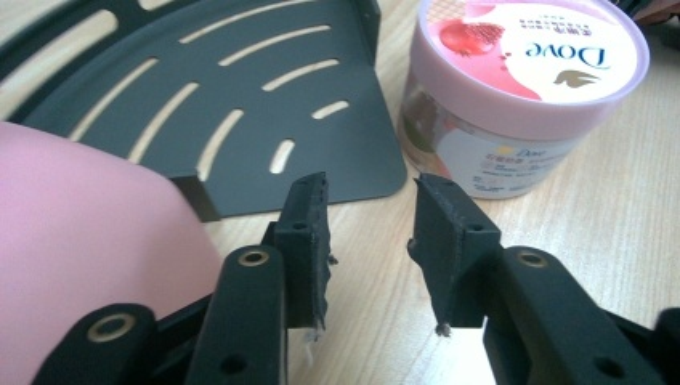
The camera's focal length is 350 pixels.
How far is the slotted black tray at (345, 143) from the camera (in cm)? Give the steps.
True size ≈ 21.5 cm
Edge pixels: (16, 109), (385, 109)
Apparent size = 385 − 16 = 369 px
Depth = focal length × true size ÷ apparent size = 350 × 21.5 ÷ 369 = 20.4 cm
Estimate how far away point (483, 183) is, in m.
0.17
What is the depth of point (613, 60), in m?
0.14
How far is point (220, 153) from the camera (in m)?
0.20
